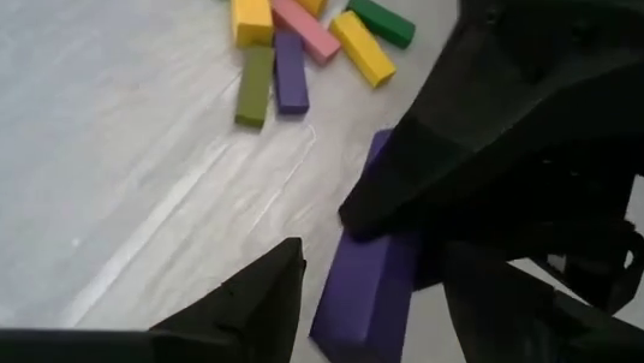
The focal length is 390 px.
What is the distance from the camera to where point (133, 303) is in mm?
259

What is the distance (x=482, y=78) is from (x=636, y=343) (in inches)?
3.15

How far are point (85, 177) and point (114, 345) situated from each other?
11.23 inches

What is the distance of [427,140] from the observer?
11.2 cm

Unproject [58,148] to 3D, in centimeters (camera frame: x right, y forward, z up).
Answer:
(-18.9, 27.9, 2.4)

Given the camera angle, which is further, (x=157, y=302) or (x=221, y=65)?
(x=221, y=65)

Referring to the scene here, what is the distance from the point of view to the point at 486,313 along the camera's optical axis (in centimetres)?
7.7

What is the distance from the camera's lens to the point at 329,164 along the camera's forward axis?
34.1cm

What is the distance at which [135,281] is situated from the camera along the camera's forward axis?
26.4cm

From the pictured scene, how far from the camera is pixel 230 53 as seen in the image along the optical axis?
1.145 feet

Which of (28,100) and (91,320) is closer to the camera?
(91,320)

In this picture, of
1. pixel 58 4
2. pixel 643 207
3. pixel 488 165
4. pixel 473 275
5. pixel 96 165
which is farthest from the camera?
pixel 643 207

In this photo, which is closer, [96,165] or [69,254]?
[69,254]

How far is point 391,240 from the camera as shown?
107 mm

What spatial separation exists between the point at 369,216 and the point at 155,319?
0.700ft

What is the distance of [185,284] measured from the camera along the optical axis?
273 mm

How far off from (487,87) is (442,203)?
0.04m

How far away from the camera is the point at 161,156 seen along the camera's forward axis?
0.30 m

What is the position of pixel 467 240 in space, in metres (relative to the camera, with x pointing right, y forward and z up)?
(0.049, 0.129, -0.020)

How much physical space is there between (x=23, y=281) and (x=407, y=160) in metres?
0.26

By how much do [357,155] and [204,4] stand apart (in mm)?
196

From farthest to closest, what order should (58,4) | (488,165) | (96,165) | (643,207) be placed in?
(643,207) > (58,4) > (96,165) > (488,165)

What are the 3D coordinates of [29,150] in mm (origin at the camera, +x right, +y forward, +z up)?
(-205, 272, 21)
